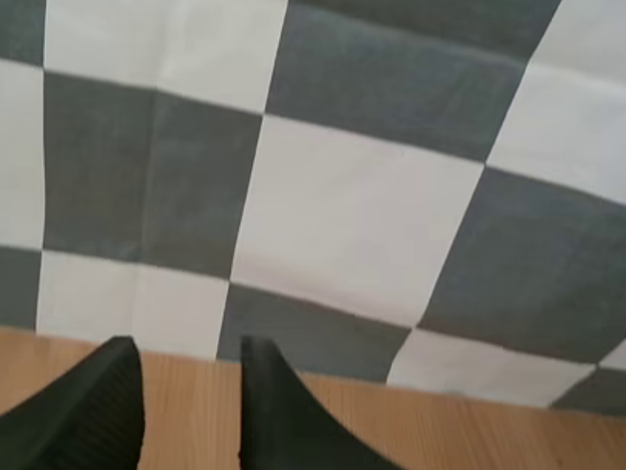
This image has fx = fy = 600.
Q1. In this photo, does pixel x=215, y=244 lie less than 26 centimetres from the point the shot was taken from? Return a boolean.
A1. false

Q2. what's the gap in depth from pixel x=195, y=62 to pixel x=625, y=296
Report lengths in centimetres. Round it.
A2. 8 centimetres

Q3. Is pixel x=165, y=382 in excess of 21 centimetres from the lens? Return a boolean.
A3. true

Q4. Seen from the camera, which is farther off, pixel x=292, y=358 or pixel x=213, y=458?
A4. pixel x=292, y=358

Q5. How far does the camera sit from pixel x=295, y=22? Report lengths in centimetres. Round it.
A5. 37 centimetres

